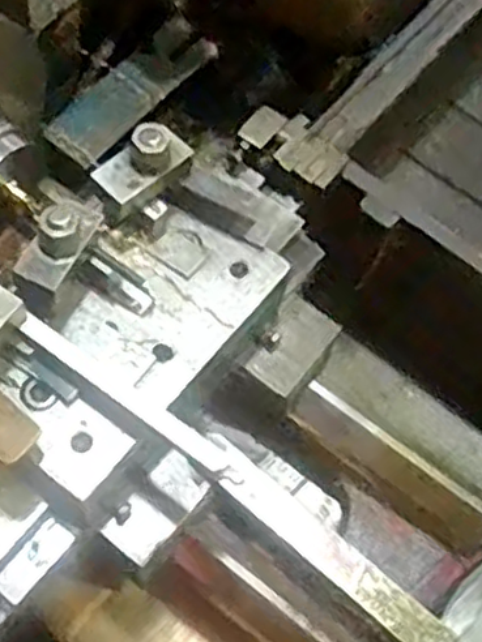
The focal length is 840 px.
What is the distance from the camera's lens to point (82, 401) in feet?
1.374

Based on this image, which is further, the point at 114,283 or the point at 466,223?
the point at 466,223

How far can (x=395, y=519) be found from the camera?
51.1cm

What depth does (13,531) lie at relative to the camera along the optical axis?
42.7cm

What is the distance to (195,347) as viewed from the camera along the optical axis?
446 millimetres

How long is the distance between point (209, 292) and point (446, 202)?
0.331 m

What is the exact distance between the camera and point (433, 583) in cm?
50.3

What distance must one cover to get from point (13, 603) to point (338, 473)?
21.3 cm

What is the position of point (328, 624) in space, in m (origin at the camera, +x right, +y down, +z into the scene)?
(0.048, 0.170, 0.466)

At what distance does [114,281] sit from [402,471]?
0.208 meters

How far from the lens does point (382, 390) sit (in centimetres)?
67.6

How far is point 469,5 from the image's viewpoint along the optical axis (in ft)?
2.251

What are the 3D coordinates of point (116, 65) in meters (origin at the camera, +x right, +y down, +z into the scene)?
(-0.102, -0.206, 0.684)

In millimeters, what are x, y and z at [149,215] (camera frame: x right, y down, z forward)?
(-50, -56, 455)

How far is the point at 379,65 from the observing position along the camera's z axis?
0.649 m

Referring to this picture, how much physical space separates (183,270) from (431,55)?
1.029 feet

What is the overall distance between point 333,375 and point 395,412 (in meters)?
0.056

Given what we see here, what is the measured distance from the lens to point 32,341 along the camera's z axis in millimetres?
420

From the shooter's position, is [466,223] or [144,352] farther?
[466,223]

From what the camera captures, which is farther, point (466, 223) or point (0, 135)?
point (466, 223)

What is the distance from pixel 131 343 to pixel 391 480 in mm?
185
